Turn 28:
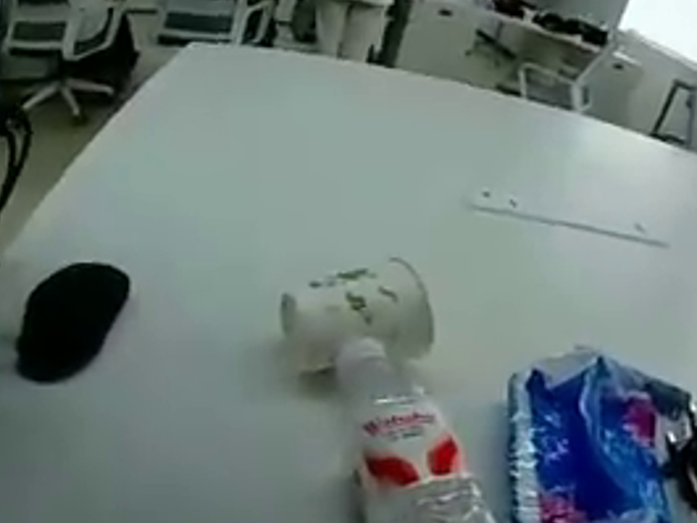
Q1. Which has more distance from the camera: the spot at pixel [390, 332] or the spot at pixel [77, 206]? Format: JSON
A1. {"value": "spot at pixel [77, 206]"}

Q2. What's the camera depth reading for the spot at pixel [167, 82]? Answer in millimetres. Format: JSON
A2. {"value_mm": 806}

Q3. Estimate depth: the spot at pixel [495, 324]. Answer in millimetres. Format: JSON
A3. {"value_mm": 433}

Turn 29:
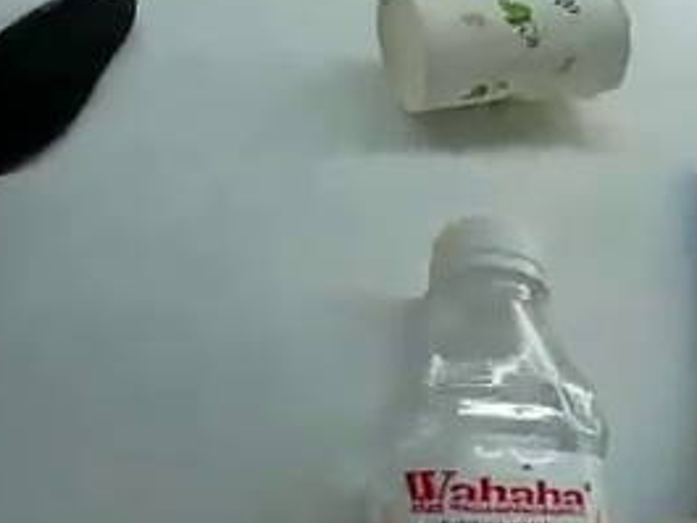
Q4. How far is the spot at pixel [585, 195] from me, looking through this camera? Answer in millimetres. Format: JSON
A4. {"value_mm": 205}

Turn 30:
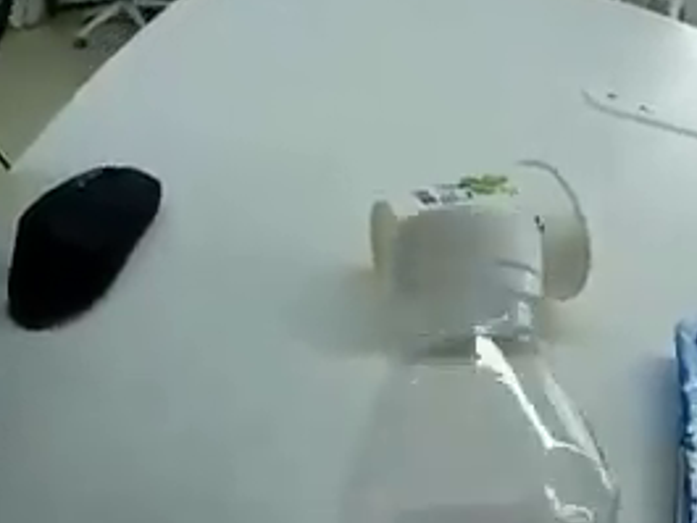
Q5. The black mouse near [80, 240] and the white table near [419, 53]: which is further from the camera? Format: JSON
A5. {"value": "white table"}

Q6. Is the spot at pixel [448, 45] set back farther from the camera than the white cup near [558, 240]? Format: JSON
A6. {"value": true}

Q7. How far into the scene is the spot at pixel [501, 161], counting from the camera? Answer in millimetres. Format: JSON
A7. {"value_mm": 367}

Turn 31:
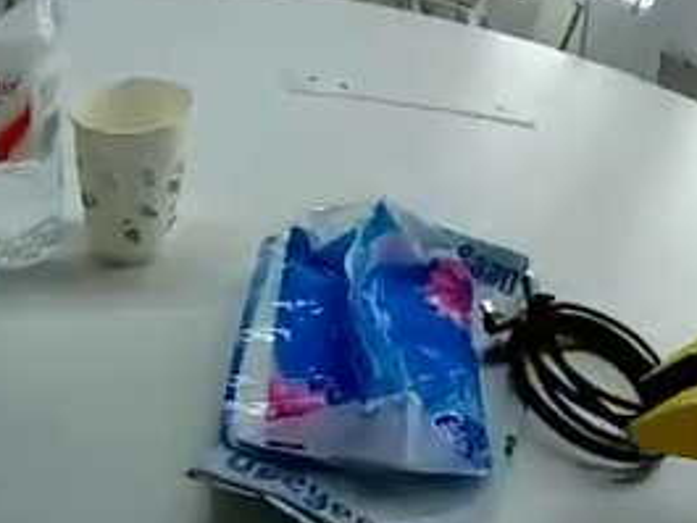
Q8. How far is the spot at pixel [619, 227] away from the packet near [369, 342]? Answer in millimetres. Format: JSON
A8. {"value_mm": 340}

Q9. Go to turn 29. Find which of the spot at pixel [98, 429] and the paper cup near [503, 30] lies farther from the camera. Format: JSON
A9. {"value": "paper cup near [503, 30]"}

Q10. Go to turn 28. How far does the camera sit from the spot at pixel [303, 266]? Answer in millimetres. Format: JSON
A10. {"value_mm": 455}

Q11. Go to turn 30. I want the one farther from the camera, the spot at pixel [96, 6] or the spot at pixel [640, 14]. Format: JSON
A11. {"value": "spot at pixel [96, 6]"}

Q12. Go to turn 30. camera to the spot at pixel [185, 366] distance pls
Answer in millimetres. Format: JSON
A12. {"value_mm": 226}

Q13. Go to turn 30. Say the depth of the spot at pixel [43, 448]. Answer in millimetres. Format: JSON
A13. {"value_mm": 193}

